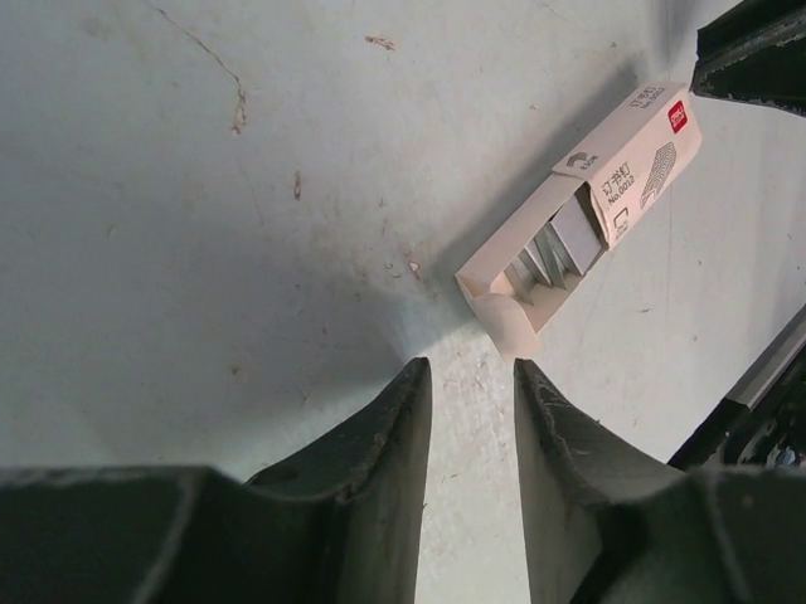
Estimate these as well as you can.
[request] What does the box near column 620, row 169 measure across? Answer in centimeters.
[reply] 3.2 centimeters
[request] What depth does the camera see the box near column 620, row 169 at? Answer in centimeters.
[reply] 16.5 centimeters
